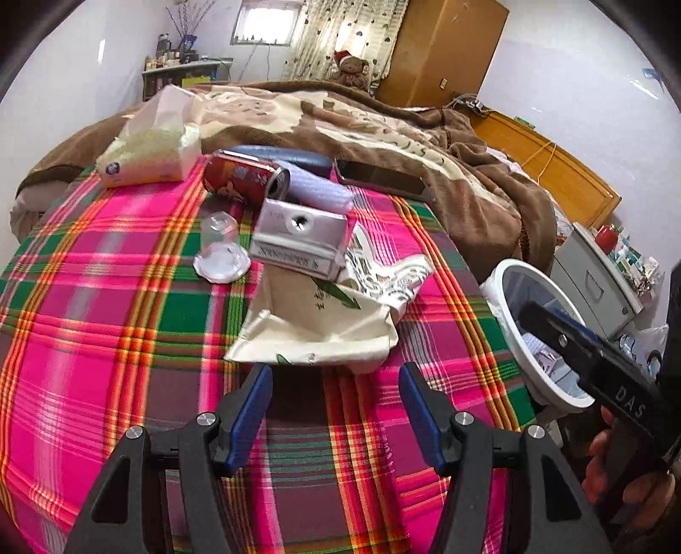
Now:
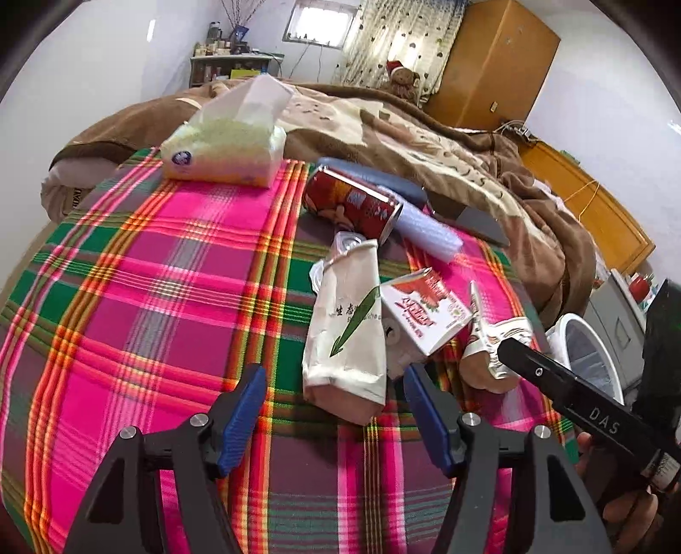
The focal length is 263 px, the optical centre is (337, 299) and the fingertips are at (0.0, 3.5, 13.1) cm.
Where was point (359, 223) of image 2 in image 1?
[246, 193]
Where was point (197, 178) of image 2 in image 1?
[128, 183]
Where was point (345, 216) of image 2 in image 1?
[234, 189]
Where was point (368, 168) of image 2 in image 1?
[286, 150]
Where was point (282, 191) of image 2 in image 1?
[195, 182]
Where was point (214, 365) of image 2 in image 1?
[118, 318]
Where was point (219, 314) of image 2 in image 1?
[126, 281]
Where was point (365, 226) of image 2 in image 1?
[251, 194]
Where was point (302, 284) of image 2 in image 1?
[193, 250]
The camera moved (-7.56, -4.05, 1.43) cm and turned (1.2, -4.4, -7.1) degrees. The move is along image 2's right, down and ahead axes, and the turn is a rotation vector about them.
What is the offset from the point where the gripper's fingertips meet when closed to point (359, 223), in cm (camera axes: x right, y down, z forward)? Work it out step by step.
In image 1: (246, 193)
Lens distortion: too large to triangulate
Depth by eye ≈ 21.9 cm
Right of the camera ≈ 1.9 cm
Down from the camera ≈ -6.5 cm
From the fingertips = (right, down, depth) - fingertips = (1.9, -6.5, 21.9) - (0.0, 3.5, 13.1) = (1.9, -10.0, 8.8) cm
Is that point where the fingertips would close? no
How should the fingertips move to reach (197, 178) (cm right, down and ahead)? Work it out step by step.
In image 1: (128, 183)
Lens distortion: too large to triangulate
Depth by eye ≈ 23.7 cm
Right of the camera ≈ -15.4 cm
Down from the camera ≈ -13.3 cm
From the fingertips = (right, down, depth) - fingertips = (-15.4, -13.3, 23.7) - (0.0, 3.5, 13.1) = (-15.4, -16.8, 10.6) cm
Is that point where the fingertips would close? no
